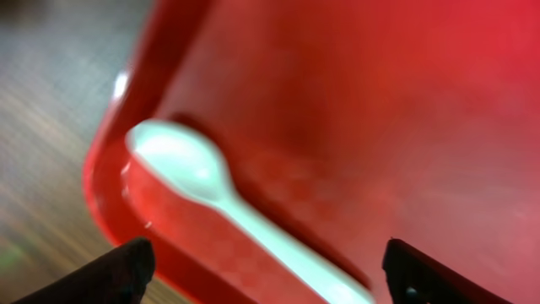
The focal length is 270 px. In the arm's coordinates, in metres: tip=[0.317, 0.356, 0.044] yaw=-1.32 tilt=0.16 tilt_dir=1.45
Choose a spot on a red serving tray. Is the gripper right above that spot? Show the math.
Red serving tray: pixel (360, 100)
Spot straight below the gripper: (282, 185)
Gap right in the image ≈ 0.033 m
Gap up in the image ≈ 0.045 m
Image right, in the arm's axes = (cos(yaw), sin(yaw)) = (cos(-1.32), sin(-1.32)) = (0.248, -0.969)
Image up, in the arm's axes = (-sin(yaw), cos(yaw)) = (0.969, 0.248)
Move = gap right × image right + gap up × image up = 0.033 × (0.248, -0.969) + 0.045 × (0.969, 0.248) = (0.052, -0.021) m
New position = tip + move = (0.317, 0.356) + (0.052, -0.021) = (0.369, 0.335) m
Length of the move = √(0.052² + (-0.021)²) = 0.056 m
Lined up (within 0.02 m)? 0.056 ≥ 0.02, so no
